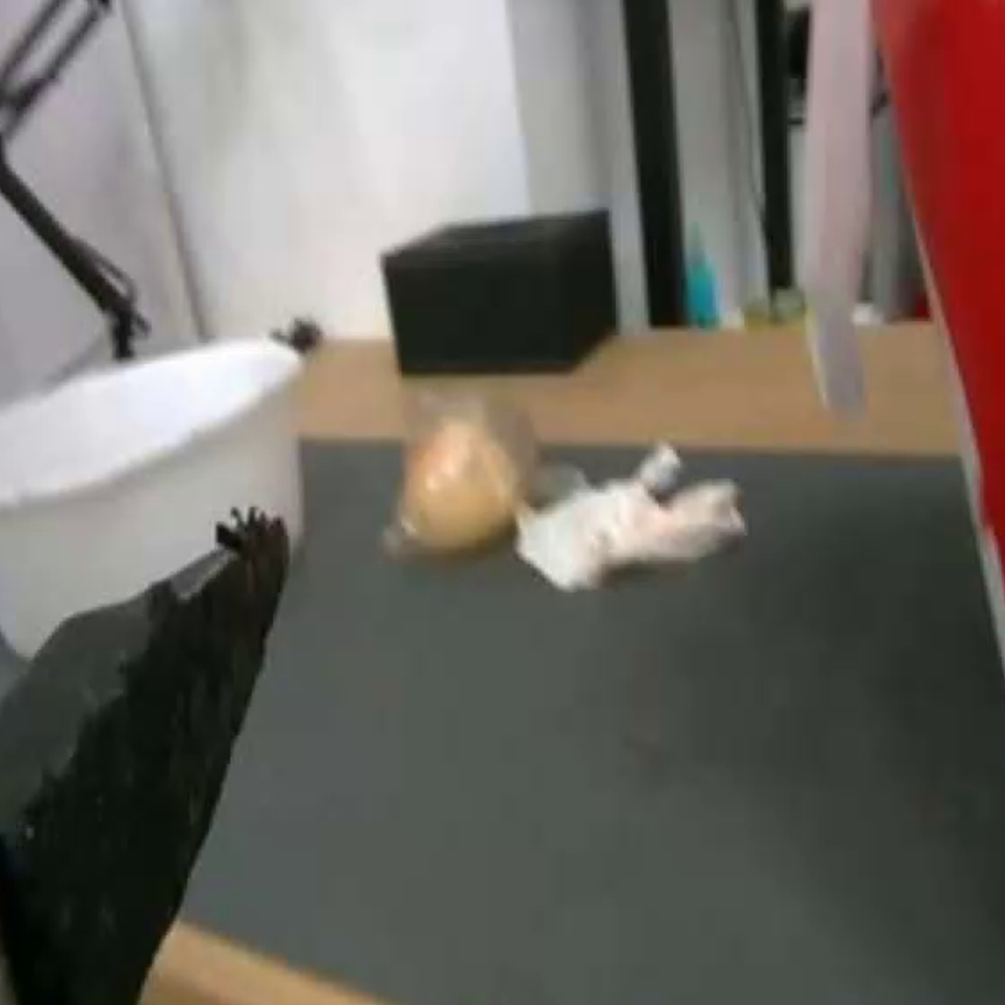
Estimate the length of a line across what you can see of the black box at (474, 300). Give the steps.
True span ≈ 22.9 cm
Opposite edges: (390, 309), (614, 287)
Span in pixels = √((614 - 390)² + (309 - 287)²) = 225 px
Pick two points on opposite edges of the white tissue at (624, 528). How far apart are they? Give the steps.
True span ≈ 11.4 cm
Opposite edges: (538, 569), (724, 482)
Span in pixels = √((724 - 538)² + (569 - 482)²) = 205 px
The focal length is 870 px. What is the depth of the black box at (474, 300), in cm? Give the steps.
Depth = focal length · true span / span in pixels = 870 · 22.9 / 225 = 88.5 cm
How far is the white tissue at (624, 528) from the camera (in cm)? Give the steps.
Depth = focal length · true span / span in pixels = 870 · 11.4 / 205 = 48.4 cm
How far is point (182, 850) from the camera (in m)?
0.095
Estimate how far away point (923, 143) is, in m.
0.201
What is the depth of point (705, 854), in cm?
33.2
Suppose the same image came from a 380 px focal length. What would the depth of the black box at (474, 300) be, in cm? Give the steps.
Depth = focal length · true span / span in pixels = 380 · 22.9 / 225 = 38.7 cm
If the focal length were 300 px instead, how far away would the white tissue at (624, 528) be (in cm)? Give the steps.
Depth = focal length · true span / span in pixels = 300 · 11.4 / 205 = 16.7 cm
